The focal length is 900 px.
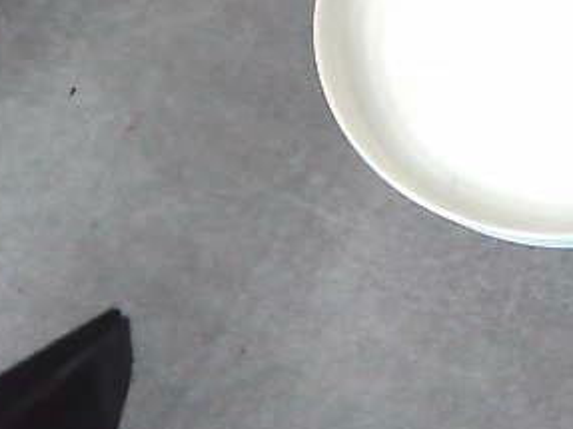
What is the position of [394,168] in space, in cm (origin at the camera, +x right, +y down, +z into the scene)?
(4.2, -1.8, 35.4)

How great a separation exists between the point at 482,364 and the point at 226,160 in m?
0.147

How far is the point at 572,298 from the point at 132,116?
0.223 metres

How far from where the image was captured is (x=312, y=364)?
36.3cm

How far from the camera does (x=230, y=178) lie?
1.330 feet

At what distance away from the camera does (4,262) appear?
0.440 meters

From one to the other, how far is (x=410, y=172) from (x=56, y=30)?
0.720 feet

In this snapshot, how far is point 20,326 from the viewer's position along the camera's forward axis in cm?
42.5

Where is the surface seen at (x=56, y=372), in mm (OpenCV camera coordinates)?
(-25, 17, 108)

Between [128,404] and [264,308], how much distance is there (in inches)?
2.67

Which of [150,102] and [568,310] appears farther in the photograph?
[150,102]

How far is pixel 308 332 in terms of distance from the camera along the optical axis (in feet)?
1.206

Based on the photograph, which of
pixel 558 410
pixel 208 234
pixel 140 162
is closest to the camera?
pixel 558 410

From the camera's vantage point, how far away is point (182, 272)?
40.0 centimetres

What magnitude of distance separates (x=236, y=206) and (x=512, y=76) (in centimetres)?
13.2

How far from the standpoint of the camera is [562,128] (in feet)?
1.135

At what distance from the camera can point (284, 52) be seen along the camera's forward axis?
1.361 feet

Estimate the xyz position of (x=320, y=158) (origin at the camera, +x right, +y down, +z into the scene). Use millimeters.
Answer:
(14, -24, 390)

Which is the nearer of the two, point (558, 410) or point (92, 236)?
point (558, 410)

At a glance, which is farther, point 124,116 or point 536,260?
point 124,116

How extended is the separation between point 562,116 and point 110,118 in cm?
21.5

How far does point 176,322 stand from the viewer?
1.291ft

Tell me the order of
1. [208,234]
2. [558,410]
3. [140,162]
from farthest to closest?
[140,162]
[208,234]
[558,410]
